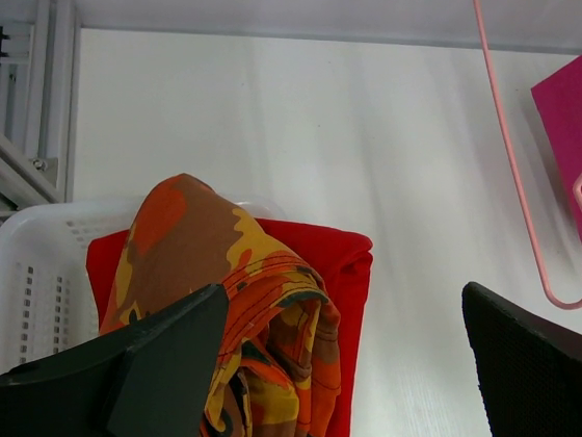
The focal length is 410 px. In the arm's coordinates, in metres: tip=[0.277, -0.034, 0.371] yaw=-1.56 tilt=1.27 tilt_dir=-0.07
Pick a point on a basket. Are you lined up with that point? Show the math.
Basket: at (47, 303)
Spot straight below the gripper: (294, 347)
Error right in the picture ≈ -0.230 m
Error up in the picture ≈ 0.055 m
Picture right, in the arm's axes = (cos(yaw), sin(yaw)) = (cos(-1.56), sin(-1.56)) = (0.011, -1.000)
Picture up, in the arm's axes = (-sin(yaw), cos(yaw)) = (1.000, 0.011)
Move = error right · picture right + error up · picture up = -0.230 · (0.011, -1.000) + 0.055 · (1.000, 0.011) = (0.052, 0.231) m
Target = tip + move = (0.277, -0.034) + (0.052, 0.231) = (0.329, 0.197) m
Distance to move = √(0.052² + 0.231²) = 0.237 m
Lined up (within 0.02 m)? 0.237 ≥ 0.02, so no
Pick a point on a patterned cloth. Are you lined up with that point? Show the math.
Patterned cloth: at (273, 393)
Spot straight below the gripper: (294, 347)
Error right in the picture ≈ -0.010 m
Error up in the picture ≈ -0.030 m
Picture right, in the arm's axes = (cos(yaw), sin(yaw)) = (cos(-1.56), sin(-1.56)) = (0.011, -1.000)
Picture up, in the arm's axes = (-sin(yaw), cos(yaw)) = (1.000, 0.011)
Move = error right · picture right + error up · picture up = -0.010 · (0.011, -1.000) + (-0.030) · (1.000, 0.011) = (-0.030, 0.010) m
Target = tip + move = (0.277, -0.034) + (-0.030, 0.010) = (0.247, -0.024) m
Distance to move = √((-0.030)² + 0.010²) = 0.032 m
Lined up (within 0.02 m)? 0.032 ≥ 0.02, so no
